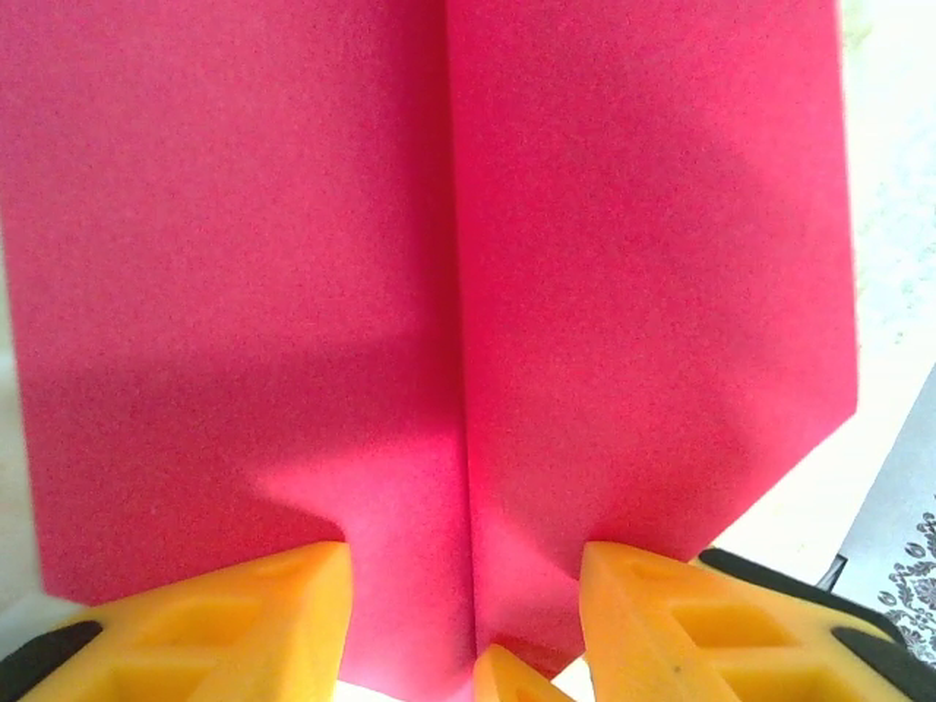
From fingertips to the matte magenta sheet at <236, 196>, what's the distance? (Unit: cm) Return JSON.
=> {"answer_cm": 6.5}
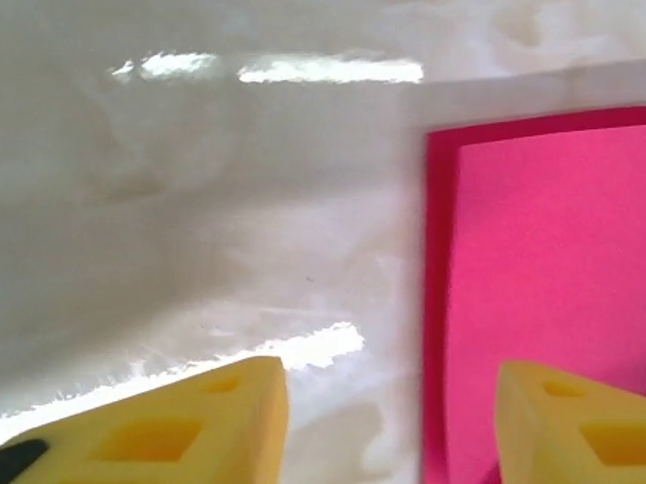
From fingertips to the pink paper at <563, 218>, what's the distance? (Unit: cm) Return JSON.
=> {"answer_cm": 6.8}
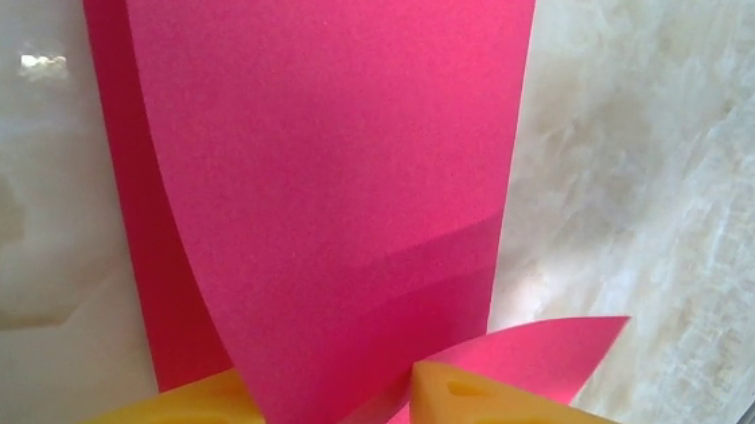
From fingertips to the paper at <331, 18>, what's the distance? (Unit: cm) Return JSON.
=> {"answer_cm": 6.5}
